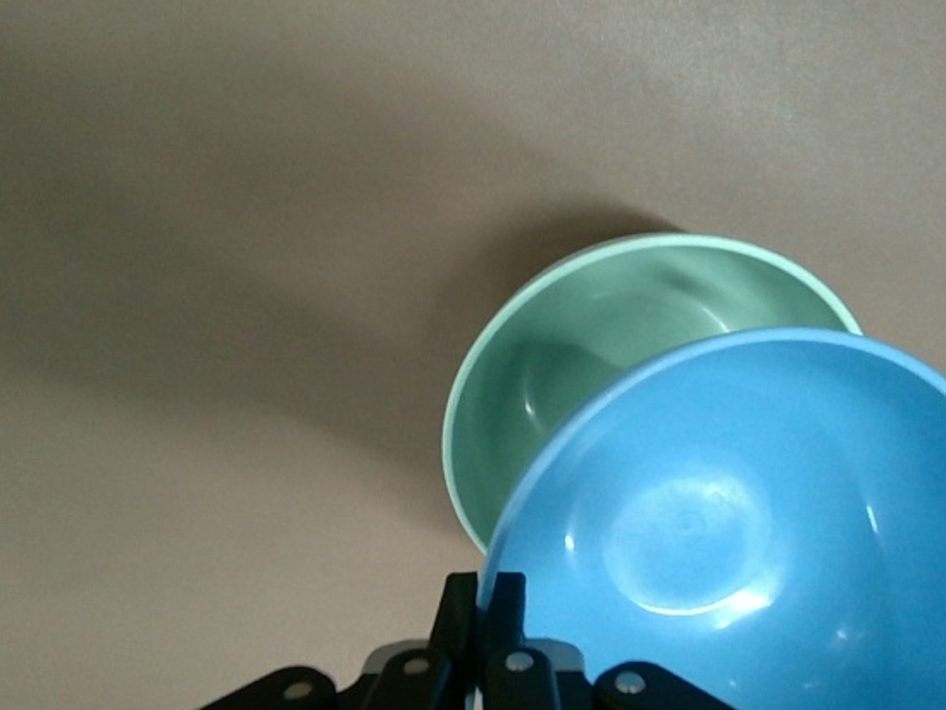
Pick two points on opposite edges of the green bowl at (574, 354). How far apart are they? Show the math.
Real size ≈ 11.7 cm
Edge pixels: (442, 453), (779, 256)
Size in pixels = sqrt((779 - 442)^2 + (453 - 256)^2) = 390 px
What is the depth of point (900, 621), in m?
0.163
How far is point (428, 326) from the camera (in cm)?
24.8
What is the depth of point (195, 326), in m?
0.243
